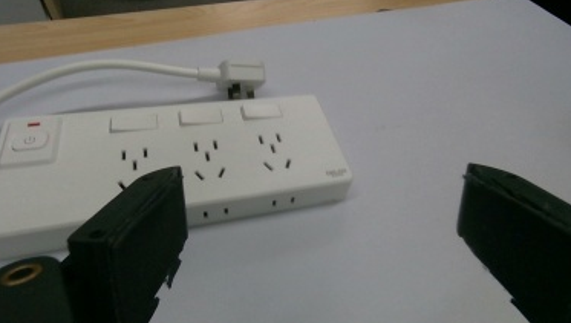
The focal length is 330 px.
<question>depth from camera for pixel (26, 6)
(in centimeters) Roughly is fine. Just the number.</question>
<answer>119</answer>
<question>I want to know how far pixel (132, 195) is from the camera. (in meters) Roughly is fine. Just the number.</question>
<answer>0.08</answer>
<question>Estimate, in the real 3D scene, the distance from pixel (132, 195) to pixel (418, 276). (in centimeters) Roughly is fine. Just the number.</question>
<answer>19</answer>
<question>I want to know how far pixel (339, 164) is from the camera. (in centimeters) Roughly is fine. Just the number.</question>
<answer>23</answer>
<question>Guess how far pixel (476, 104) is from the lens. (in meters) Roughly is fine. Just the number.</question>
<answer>0.34</answer>
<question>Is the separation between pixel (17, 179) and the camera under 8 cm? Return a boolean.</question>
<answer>False</answer>
